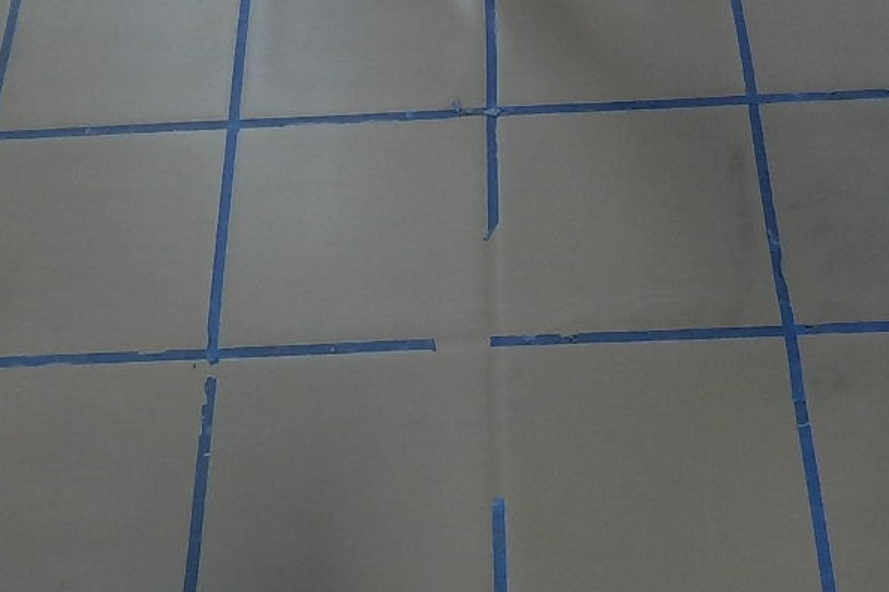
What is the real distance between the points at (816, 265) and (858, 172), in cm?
10.7
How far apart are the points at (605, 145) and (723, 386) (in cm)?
25.3
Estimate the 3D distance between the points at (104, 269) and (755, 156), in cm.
59.4
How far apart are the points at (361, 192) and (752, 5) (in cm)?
42.4
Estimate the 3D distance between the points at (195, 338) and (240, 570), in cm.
21.0
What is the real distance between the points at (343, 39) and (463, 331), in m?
0.345
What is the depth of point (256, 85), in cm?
100.7
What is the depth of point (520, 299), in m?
0.901
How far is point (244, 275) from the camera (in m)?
0.925
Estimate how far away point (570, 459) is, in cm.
83.7
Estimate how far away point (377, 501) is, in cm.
83.0
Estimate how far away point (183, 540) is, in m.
0.829
